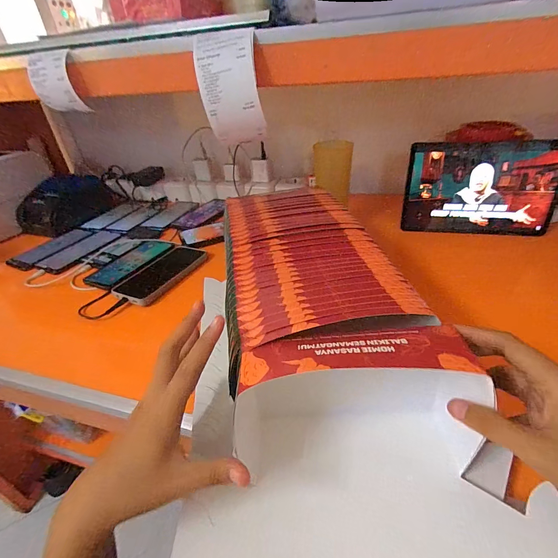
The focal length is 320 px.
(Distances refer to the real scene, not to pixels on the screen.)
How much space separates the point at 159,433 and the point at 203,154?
74.6 centimetres

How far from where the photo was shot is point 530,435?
204 millimetres

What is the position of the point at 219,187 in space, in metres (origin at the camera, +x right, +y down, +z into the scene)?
(-0.156, -0.239, 0.836)

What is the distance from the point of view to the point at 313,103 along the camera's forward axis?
78.6 cm

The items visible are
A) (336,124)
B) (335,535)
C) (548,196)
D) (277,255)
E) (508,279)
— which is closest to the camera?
(335,535)

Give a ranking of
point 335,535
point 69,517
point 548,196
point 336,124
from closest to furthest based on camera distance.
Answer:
point 69,517 < point 335,535 < point 548,196 < point 336,124

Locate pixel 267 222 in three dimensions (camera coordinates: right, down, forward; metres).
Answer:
(-0.015, -0.076, 0.429)

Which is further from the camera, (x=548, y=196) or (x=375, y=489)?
(x=548, y=196)

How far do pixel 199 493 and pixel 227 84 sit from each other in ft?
1.54

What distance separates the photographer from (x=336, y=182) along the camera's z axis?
24.53 inches

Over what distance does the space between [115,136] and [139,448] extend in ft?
3.23

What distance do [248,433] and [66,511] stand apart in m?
0.15

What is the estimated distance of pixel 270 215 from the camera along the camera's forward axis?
451 millimetres

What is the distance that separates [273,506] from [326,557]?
54 millimetres

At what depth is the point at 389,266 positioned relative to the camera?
337 millimetres

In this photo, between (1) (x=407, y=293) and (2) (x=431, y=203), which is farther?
(2) (x=431, y=203)

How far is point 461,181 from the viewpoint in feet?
1.91

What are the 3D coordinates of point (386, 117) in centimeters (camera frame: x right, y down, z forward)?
(26.1, -39.2, 78.1)

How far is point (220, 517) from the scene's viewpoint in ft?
0.86

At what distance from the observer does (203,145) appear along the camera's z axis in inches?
32.63

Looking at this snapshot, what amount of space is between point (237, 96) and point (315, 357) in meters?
0.38

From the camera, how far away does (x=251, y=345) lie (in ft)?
0.84

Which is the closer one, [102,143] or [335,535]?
[335,535]
